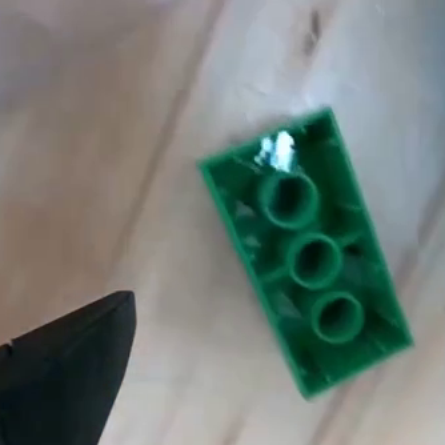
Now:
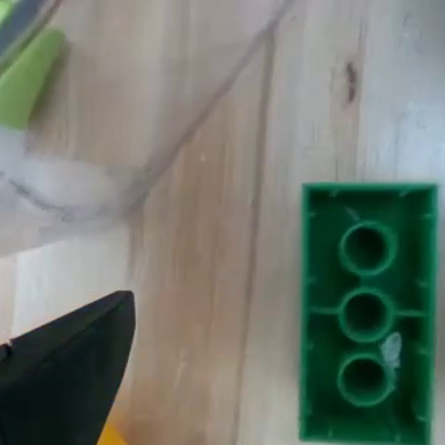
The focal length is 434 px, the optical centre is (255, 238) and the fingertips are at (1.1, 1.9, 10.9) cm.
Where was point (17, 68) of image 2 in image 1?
out of view
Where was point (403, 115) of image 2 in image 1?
[347, 88]
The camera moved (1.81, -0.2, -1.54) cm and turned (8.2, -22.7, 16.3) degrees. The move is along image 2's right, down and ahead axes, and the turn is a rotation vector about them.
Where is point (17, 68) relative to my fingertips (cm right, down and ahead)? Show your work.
In image 1: out of view, so can't triangulate
Estimated depth ~ 12.0 cm
Right of the camera = (x - centre x) * depth / focal length = (17 - 255) * 12.0 / 434 = -6.6 cm
Down from the camera = (y - centre y) * depth / focal length = (68 - 238) * 12.0 / 434 = -4.7 cm
From the fingertips = (right, down, depth) - fingertips = (-6.6, -4.7, 12.0) - (1.1, 1.9, 10.9) = (-7.7, -6.6, 1.1) cm
If I closed now, would that point be between the fingertips? no
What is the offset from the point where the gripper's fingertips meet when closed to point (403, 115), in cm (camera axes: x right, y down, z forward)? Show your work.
In image 1: (347, 88)
Lens distortion: small
With the camera's turn undone = (347, 88) rotated by (-8.2, 22.7, -16.3) degrees = (496, 89)
Shift in x = 496 - 403 = 93 px
Pixels from centre = 496 - 255 = 241 px
Depth = (focal length * move right - pixels from centre * move ahead) / shift = (434 * 1.81 - 241 * (-1.54)) / 93 = (785.54 - (-371.14)) / 93 = 1156.68 / 93 = 12.4 cm
Right of the camera = (x - centre x) * depth / focal length = (403 - 255) * 12.4 / 434 = 4.2 cm
Down from the camera = (y - centre y) * depth / focal length = (115 - 238) * 12.4 / 434 = -3.5 cm
From the fingertips = (right, down, depth) - fingertips = (4.2, -3.5, 12.4) - (1.1, 1.9, 10.9) = (3.1, -5.4, 1.5) cm
If I closed now, would that point be between the fingertips? no
